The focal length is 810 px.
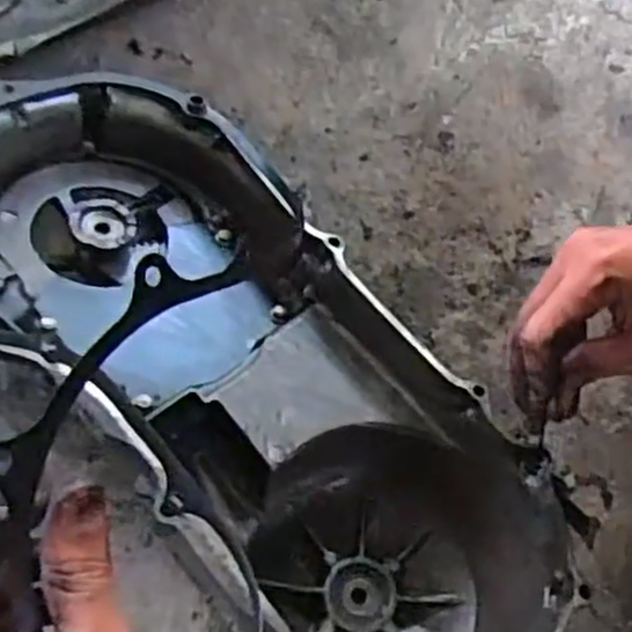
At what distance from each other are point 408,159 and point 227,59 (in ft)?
0.472

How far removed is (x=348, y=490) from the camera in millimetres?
485

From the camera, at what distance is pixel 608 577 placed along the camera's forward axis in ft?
1.547

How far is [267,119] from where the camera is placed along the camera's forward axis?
556 mm

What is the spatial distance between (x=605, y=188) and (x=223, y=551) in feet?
1.082

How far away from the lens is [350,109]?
54.7cm

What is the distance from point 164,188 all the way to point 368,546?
0.253 m

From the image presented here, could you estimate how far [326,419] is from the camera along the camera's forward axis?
455mm

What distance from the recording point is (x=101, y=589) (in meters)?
0.261

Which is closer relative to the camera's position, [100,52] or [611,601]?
[611,601]

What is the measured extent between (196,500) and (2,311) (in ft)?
0.430

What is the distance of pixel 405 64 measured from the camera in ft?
1.786

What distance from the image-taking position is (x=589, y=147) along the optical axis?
516 mm

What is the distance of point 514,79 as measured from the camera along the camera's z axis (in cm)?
53.2

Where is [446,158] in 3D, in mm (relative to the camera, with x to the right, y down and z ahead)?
(89, -105, 532)

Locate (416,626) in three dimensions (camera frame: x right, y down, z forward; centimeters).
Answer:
(5.9, 17.8, 46.1)

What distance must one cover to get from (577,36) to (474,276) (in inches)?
7.04

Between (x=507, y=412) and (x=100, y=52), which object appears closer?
(x=507, y=412)

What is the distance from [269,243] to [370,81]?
135 mm

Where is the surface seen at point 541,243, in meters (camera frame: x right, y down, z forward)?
(0.148, -0.047, 0.511)

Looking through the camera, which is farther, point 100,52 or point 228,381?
point 100,52
